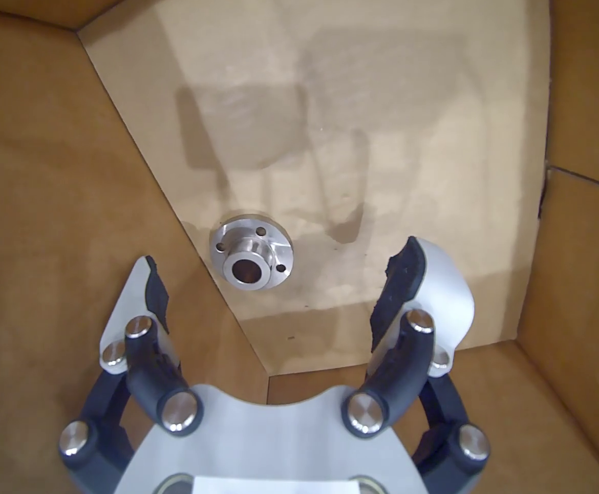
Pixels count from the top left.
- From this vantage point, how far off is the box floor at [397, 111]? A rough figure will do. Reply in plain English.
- In camera coordinates, the box floor at [397, 111] has a depth of 5 inches.
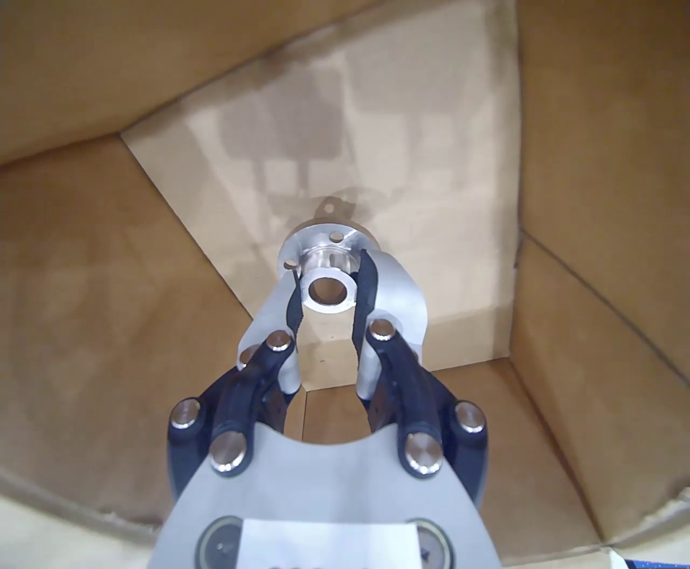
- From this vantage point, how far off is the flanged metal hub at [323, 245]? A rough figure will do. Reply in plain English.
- In camera coordinates, the flanged metal hub at [323, 245] has a depth of 5 inches.
